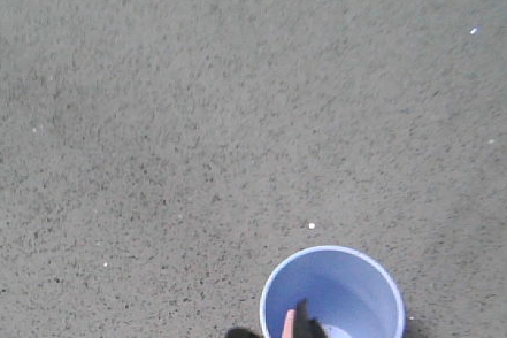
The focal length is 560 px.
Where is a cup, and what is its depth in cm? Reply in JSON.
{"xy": [354, 299], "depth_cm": 36.8}
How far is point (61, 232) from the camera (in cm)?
46.6
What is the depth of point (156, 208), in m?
0.472
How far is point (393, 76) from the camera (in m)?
0.528
